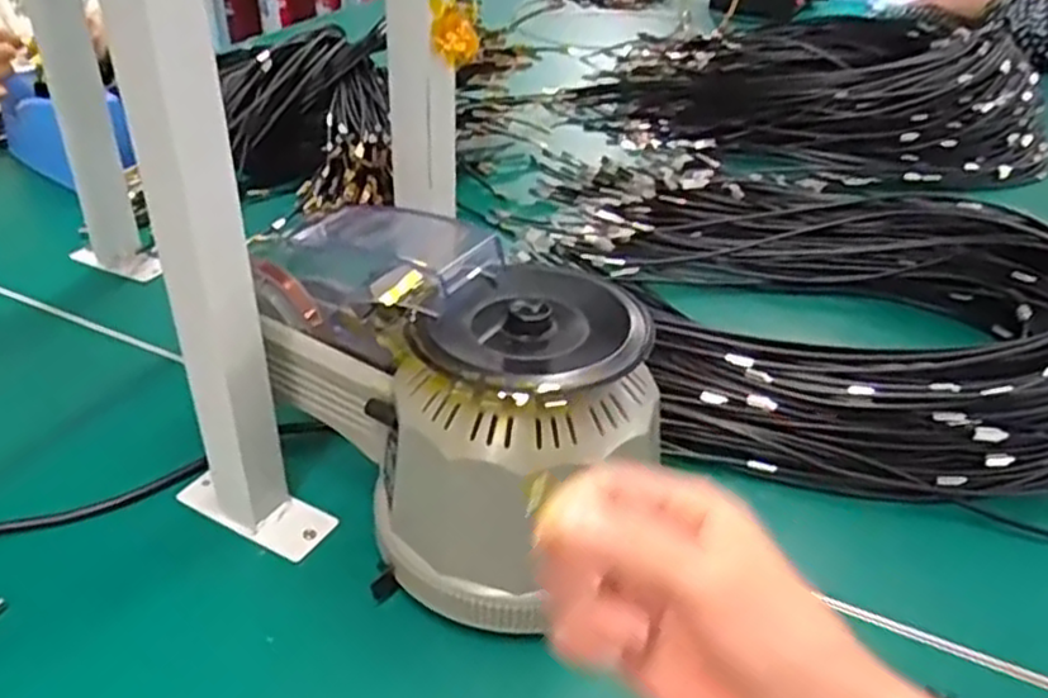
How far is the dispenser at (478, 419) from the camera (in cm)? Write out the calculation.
Edge pixels: (454, 217), (454, 622)
Real span: about 22.6 cm
Span in the image = 622 - 217 = 405 px
Focal length: about 830 px
Depth = focal length * real span / span in the image = 830 * 22.6 / 405 = 46.3 cm
